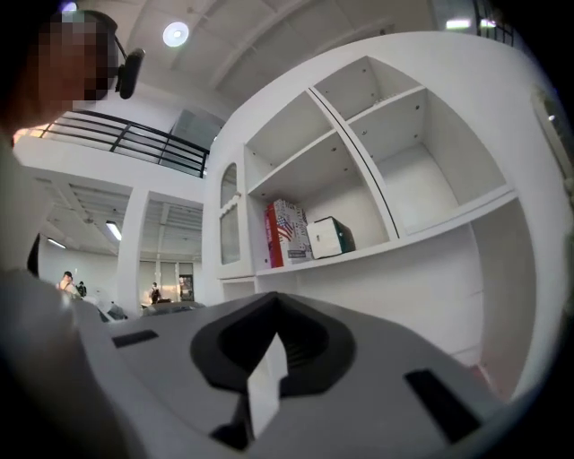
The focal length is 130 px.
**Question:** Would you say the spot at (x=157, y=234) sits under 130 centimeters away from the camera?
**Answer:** No.

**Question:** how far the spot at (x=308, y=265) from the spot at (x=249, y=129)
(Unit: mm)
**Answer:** Estimated: 1401 millimeters.

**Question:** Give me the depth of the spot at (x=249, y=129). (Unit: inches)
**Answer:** The depth is 44.9 inches.

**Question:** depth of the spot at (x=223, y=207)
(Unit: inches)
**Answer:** I'd say 25.4 inches.

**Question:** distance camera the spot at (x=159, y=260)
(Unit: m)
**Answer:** Depth: 4.737 meters.

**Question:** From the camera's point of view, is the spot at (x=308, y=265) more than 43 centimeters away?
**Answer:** No.

